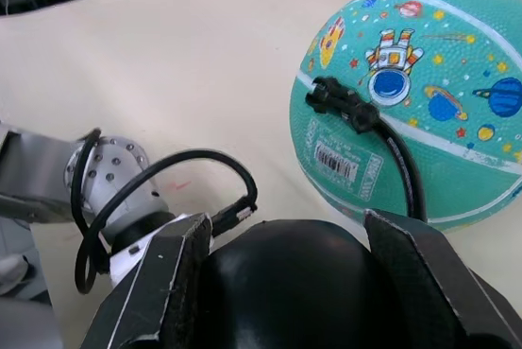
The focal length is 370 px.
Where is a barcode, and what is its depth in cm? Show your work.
Pixel: (342, 165)
Edge pixels: (315, 150), (356, 173)
Apparent span = sqrt((356 - 315)^2 + (173 - 150)^2) = 47 px
Physical span: about 3.2 cm
Distance = focal length * physical span / apparent span = 370 * 3.2 / 47 = 25.2 cm
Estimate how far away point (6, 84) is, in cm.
49.4
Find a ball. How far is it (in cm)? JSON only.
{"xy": [446, 52], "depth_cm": 19.7}
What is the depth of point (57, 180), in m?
0.256
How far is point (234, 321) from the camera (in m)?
0.073
